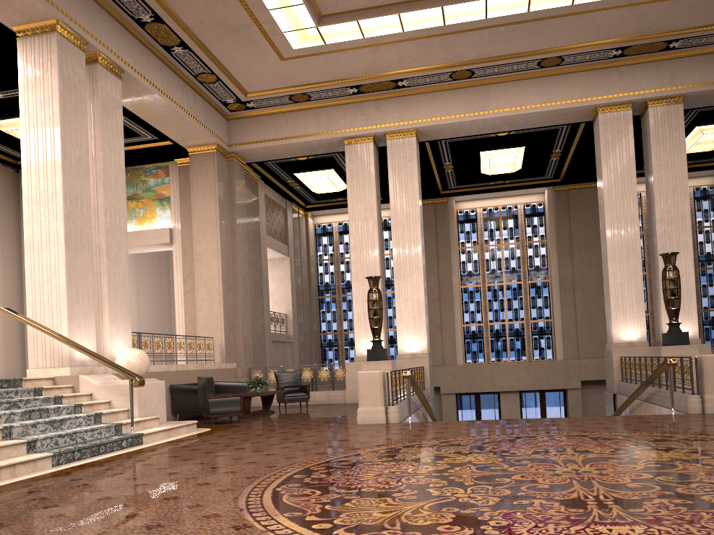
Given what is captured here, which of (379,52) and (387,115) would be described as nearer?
(379,52)

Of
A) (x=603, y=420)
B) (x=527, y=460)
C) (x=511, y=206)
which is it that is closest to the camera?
(x=527, y=460)

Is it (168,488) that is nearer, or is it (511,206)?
(168,488)

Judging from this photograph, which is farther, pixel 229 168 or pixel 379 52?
pixel 229 168

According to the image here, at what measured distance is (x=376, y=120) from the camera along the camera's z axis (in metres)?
15.5

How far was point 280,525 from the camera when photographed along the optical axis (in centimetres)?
364

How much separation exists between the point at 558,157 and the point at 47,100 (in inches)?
537

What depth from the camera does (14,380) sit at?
858 cm

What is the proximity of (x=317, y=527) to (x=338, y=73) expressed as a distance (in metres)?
12.4

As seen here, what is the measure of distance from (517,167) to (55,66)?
12923mm

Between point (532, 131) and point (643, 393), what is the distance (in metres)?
7.75

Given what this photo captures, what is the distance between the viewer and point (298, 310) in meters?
21.1

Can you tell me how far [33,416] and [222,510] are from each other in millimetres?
4643

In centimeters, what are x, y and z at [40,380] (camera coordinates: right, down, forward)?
(-460, 164, 909)

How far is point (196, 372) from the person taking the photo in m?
13.3

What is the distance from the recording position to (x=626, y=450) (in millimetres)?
5825

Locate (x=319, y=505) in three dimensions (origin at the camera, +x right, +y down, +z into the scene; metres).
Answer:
(-0.26, 1.60, 4.14)

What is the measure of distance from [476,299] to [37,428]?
54.7 feet

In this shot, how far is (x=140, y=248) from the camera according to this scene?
16.9 meters

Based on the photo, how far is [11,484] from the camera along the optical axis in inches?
217

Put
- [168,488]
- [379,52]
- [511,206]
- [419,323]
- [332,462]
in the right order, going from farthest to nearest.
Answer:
[511,206]
[419,323]
[379,52]
[332,462]
[168,488]

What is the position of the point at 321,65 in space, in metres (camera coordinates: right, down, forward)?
(-0.76, -4.27, 14.17)

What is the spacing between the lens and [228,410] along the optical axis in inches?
419
